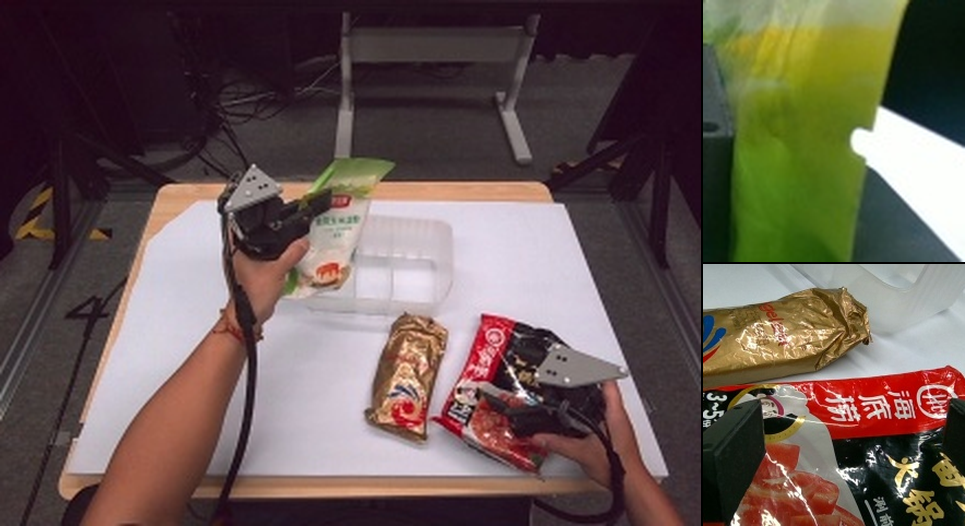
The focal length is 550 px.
Could you work out the distance between the point at (963, 153) and the pouch located at (826, 57)? [cm] Roughly is fine. Just the number.
52
What's the depth to the point at (963, 153)? [cm] Roughly is fine. Just the number.
57
Range to the pouch located at (826, 57)? [cm] Roughly is fine. Just the number.
7
Judging from the image, how far is the point at (757, 133) from the point at (711, 72)? [cm] Roughly is fine. Just the number.
3
